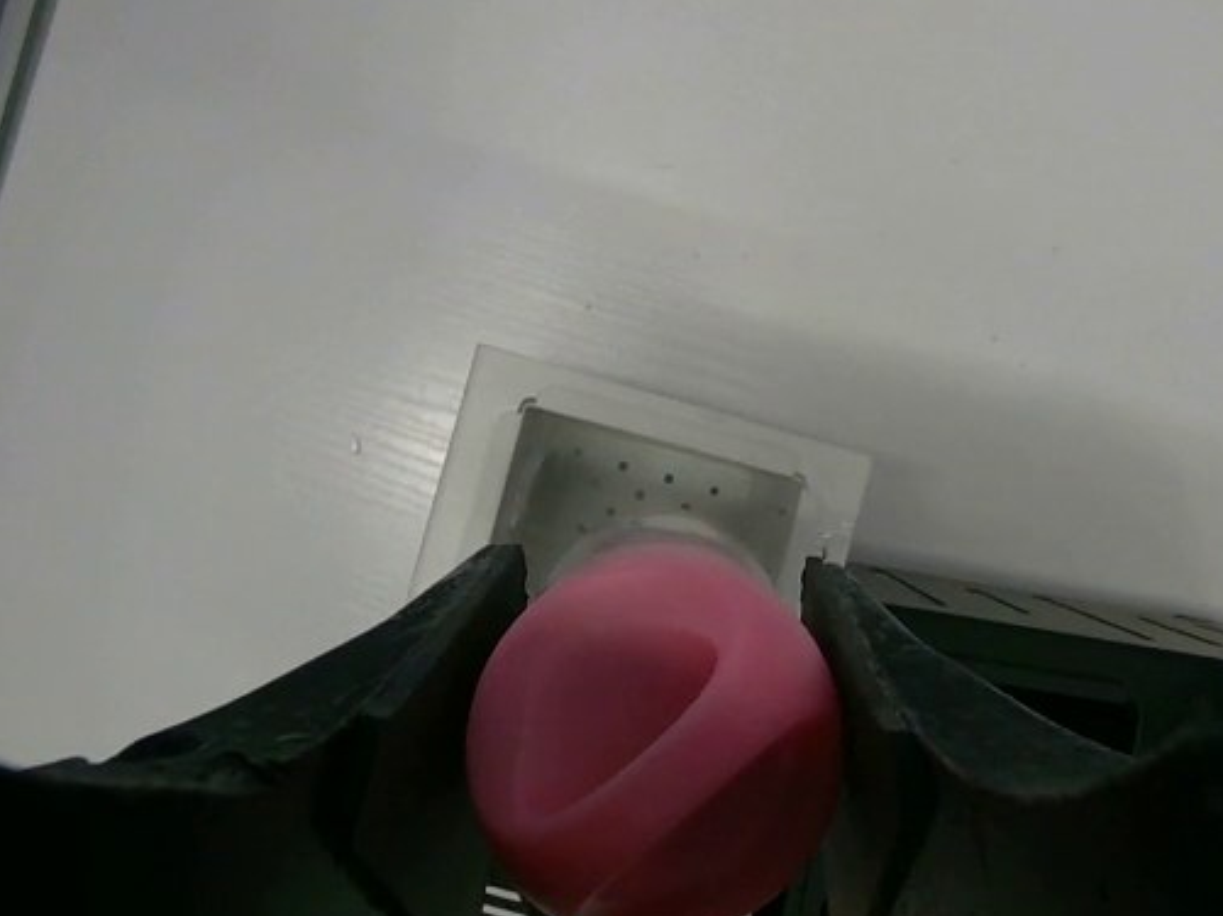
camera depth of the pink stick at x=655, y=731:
10 centimetres
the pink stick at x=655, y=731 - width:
4 centimetres
